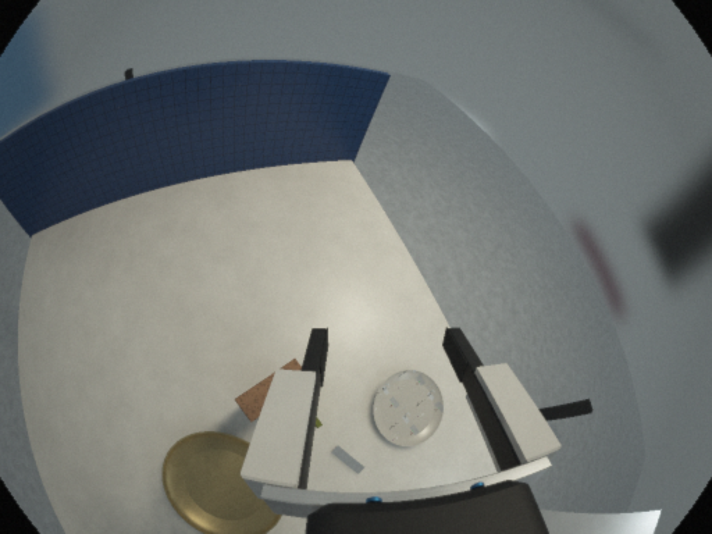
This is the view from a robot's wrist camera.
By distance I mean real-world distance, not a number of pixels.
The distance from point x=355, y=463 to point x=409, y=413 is 5.5 inches.
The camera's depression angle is 55°.
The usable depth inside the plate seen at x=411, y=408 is 0.4 inches.
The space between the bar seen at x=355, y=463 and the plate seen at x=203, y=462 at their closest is 3.7 inches.
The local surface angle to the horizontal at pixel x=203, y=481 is 0°.
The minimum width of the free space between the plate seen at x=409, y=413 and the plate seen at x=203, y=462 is 7.2 inches.
